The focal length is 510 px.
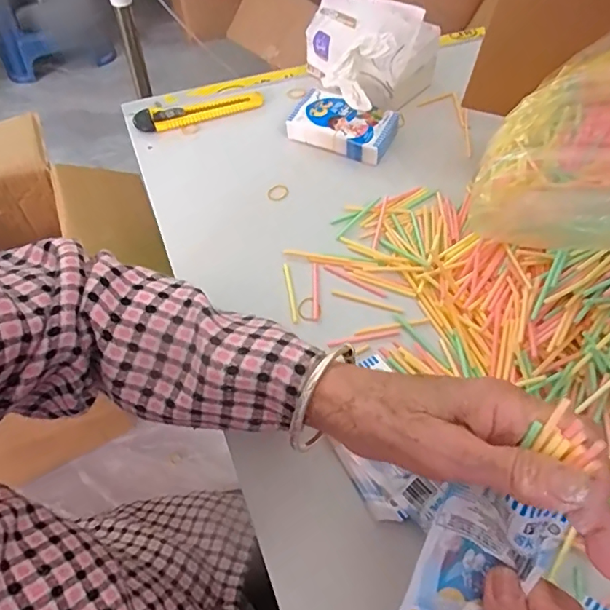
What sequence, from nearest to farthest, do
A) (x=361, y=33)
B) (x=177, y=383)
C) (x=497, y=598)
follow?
1. (x=497, y=598)
2. (x=177, y=383)
3. (x=361, y=33)

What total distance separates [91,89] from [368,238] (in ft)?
5.140

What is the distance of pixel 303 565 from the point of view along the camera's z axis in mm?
330

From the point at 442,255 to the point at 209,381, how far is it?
0.261 m

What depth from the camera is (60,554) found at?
263 mm

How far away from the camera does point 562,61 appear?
0.472m

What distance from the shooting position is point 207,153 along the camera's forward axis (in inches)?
22.41

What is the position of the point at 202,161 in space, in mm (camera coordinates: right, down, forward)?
(-113, -159, 567)

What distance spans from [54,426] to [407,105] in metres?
0.650

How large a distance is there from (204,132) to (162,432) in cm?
67.4

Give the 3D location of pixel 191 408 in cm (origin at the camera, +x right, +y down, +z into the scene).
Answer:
(-6.5, 5.9, 29.6)

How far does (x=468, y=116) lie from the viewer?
22.69 inches

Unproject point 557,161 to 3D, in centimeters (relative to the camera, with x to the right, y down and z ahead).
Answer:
(22.1, -12.6, 44.9)

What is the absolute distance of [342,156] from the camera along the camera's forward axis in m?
0.544

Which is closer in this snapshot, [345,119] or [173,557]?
[173,557]

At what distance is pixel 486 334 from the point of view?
40.4 centimetres

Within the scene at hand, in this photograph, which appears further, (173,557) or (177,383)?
(173,557)

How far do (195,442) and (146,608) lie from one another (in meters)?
0.760

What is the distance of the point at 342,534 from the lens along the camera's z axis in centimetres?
33.6

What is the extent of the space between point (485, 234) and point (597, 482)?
0.258 metres

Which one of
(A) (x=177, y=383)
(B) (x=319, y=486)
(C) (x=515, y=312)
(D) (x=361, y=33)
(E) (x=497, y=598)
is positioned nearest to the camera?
(E) (x=497, y=598)

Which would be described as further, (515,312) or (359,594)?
(515,312)

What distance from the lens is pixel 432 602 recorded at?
0.806 ft
